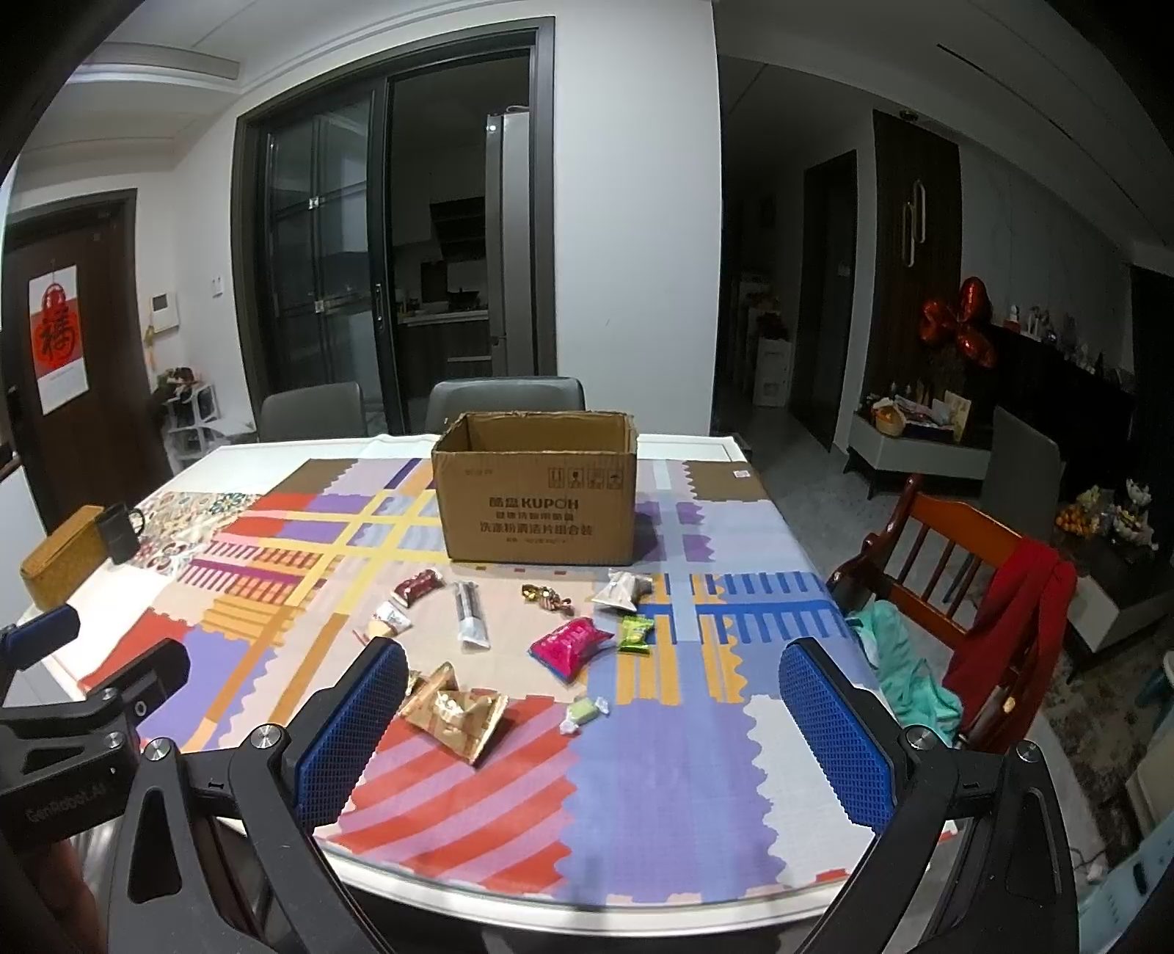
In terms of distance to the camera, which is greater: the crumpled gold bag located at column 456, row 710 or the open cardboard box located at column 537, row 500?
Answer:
The open cardboard box.
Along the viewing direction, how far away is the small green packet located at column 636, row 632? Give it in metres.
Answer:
0.44 m.
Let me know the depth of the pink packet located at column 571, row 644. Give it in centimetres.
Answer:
41 cm.
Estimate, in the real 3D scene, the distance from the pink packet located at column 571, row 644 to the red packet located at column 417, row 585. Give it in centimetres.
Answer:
21 cm.
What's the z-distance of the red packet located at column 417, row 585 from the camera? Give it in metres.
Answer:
0.50 m.
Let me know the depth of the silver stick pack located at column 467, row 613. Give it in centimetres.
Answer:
46 cm.
